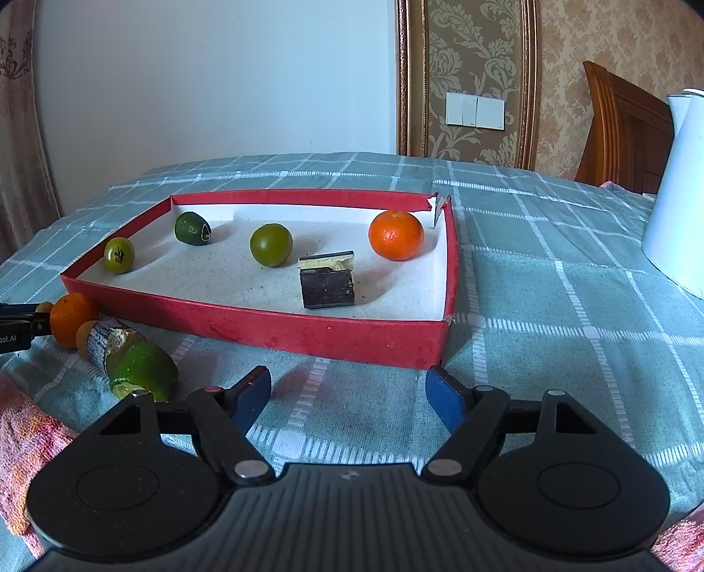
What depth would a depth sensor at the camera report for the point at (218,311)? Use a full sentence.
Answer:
The distance from the camera to the point at (218,311) is 7 in.
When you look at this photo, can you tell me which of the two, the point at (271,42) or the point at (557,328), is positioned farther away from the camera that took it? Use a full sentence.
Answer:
Checking the point at (271,42) against the point at (557,328), the farther from the camera turns out to be the point at (271,42).
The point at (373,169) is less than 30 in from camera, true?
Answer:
yes
